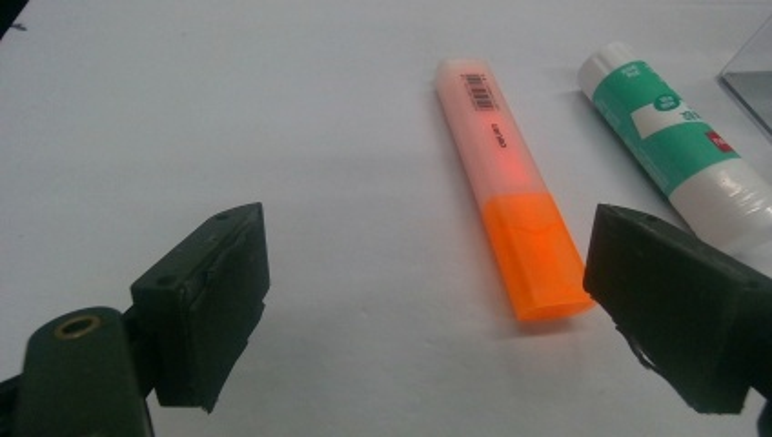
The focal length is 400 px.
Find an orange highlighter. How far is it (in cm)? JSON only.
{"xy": [534, 250], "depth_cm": 12.2}
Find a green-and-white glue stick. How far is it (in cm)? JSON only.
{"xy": [714, 188], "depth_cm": 13.5}
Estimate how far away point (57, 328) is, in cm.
6.4
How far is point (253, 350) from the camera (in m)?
0.114
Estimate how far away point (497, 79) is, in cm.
19.4
